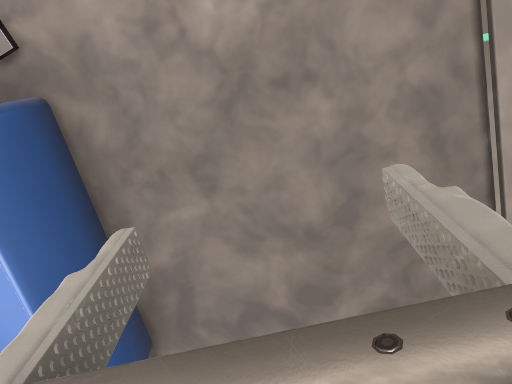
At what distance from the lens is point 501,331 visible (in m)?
0.061

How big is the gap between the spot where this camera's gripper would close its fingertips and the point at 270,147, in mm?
176

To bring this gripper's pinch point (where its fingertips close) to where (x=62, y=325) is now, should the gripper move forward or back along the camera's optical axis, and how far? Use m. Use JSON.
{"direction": "back", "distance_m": 0.067}

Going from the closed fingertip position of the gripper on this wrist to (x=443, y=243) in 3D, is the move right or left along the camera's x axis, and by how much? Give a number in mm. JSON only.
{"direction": "right", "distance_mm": 52}

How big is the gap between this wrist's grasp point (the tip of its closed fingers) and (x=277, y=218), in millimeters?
190

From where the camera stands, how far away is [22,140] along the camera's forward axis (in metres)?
0.289

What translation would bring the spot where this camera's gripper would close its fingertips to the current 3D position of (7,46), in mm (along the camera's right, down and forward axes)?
(-194, -126, 134)

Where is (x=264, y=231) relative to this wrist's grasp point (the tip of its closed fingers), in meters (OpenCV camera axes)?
(0.005, 0.023, 0.193)

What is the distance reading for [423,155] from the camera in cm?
35.5

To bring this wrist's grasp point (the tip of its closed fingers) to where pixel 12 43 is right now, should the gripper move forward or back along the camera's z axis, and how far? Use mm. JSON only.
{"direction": "forward", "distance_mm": 136}

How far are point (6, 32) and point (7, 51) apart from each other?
0.58 inches

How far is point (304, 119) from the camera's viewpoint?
34.6 cm

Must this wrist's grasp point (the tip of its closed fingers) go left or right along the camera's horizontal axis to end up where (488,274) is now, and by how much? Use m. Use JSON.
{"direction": "right", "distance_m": 0.051}

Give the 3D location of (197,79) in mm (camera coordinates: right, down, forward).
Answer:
(-47, -91, 336)

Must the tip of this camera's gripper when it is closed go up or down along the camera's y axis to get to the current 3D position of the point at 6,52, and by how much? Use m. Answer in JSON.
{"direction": "up", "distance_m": 0.121}

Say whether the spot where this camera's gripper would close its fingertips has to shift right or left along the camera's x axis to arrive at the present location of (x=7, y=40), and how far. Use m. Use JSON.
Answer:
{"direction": "left", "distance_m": 0.193}

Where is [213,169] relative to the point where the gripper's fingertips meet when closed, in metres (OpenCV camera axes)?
(-0.039, -0.033, 0.174)

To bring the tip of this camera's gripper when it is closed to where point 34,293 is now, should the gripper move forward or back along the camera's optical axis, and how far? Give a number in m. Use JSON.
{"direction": "forward", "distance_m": 0.075}
